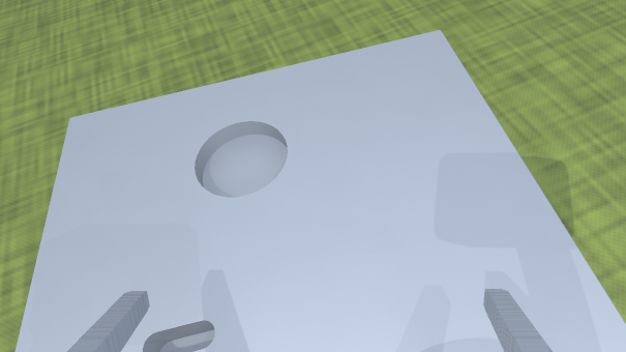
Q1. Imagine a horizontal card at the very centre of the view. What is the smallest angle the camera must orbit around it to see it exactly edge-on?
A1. 54°.

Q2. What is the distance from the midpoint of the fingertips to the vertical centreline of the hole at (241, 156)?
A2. 7.5cm.

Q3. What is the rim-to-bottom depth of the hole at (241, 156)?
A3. 0.9cm.

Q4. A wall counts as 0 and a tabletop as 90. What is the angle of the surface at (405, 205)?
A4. 90°.

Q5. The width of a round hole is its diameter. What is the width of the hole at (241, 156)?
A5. 3.9cm.

